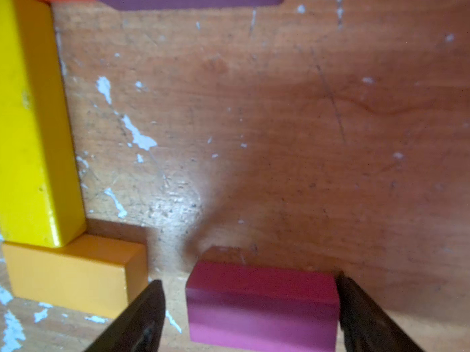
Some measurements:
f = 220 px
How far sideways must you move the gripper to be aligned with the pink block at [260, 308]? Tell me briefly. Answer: Should be 0.3cm right.
